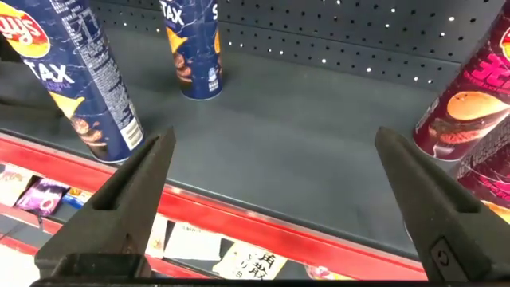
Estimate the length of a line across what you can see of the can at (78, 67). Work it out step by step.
Actual size ≈ 6.5 cm
Edge pixels: (49, 90), (108, 45)
Apparent size = sqrt((108 - 49)^2 + (90 - 45)^2) = 74 px
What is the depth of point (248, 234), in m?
0.279
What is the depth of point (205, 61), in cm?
33.7
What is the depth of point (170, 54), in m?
0.465
